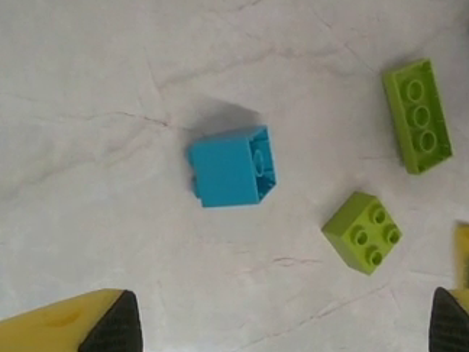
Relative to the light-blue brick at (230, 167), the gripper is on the right.
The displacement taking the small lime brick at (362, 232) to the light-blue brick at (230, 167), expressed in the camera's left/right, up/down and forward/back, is 6.7 centimeters to the left, 4.0 centimeters up and 4.6 centimeters back.
